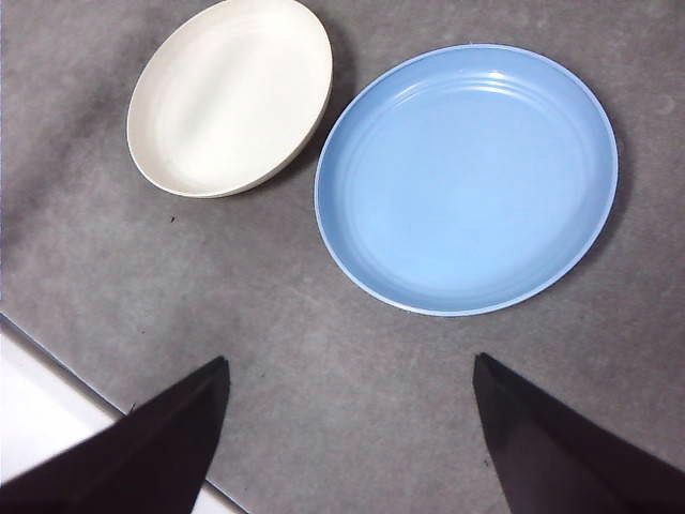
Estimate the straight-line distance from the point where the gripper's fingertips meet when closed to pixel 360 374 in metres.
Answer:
0.213

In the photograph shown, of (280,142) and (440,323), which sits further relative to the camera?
(280,142)

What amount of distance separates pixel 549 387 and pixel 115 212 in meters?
0.391

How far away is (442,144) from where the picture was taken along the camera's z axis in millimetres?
354

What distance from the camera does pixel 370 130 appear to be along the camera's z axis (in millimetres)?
373

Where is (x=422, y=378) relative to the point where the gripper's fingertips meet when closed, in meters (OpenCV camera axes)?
(0.046, 0.051, 0.193)

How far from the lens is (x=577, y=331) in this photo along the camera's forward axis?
0.295m

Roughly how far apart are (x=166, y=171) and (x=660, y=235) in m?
0.375

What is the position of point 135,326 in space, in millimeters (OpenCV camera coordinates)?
(-178, 58, 401)

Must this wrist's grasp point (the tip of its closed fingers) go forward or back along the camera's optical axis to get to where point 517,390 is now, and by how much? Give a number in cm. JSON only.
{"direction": "back", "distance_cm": 2.3}

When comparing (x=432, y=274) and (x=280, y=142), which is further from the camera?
(x=280, y=142)

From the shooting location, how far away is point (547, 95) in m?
0.332

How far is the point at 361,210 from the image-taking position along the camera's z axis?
35.9 centimetres

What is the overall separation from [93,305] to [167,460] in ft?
1.258

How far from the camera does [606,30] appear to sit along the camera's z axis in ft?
1.142

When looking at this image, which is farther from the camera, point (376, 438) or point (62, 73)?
point (62, 73)

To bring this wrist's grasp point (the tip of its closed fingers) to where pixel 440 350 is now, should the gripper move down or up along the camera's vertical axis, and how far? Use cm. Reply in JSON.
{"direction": "down", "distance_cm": 3.3}

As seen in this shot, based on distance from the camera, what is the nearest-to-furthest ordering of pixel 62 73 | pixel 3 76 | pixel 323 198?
pixel 323 198, pixel 62 73, pixel 3 76

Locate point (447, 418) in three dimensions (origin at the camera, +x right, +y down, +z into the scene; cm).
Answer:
(6.1, 10.2, 30.4)

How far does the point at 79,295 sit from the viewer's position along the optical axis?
431 millimetres

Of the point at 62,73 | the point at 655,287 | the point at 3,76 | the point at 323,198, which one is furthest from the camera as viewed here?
the point at 3,76

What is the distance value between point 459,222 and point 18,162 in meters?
0.470

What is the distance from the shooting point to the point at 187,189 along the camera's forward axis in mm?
404

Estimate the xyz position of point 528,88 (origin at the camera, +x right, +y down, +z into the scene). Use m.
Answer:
(0.124, -0.117, 0.339)

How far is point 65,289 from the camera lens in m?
0.438

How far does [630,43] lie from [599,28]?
2.5 cm

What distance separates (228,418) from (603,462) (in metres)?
0.316
